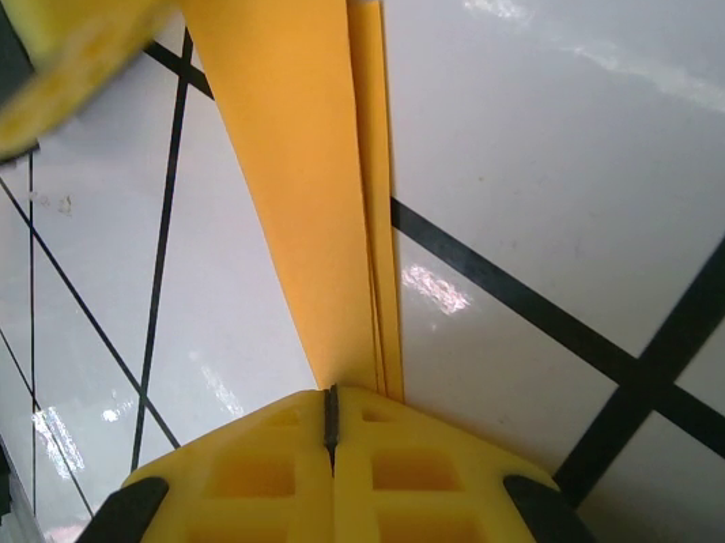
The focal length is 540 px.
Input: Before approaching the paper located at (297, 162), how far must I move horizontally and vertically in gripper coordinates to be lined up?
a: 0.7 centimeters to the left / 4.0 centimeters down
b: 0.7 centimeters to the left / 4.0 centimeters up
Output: b: 0.7 centimeters to the left / 4.0 centimeters up
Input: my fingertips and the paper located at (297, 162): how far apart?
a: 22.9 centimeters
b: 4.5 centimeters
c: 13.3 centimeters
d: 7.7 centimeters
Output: b: 4.5 centimeters
